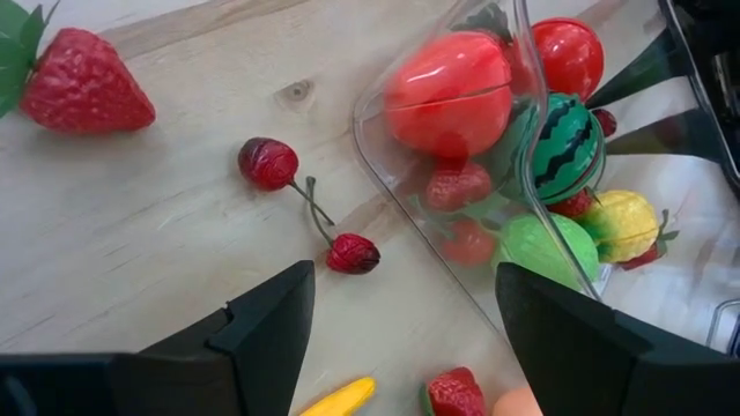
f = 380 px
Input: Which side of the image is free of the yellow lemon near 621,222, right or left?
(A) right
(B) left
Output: B
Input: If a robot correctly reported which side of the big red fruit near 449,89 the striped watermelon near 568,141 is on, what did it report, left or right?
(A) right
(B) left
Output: A
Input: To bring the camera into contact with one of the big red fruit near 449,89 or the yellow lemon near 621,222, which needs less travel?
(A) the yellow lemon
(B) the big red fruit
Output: B
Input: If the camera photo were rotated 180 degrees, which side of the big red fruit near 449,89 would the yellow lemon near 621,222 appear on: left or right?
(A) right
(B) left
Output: B
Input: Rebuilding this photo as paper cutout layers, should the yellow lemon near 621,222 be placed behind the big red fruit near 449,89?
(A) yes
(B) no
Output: A
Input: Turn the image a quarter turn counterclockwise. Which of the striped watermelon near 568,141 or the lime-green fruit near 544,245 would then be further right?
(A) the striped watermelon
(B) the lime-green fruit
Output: B
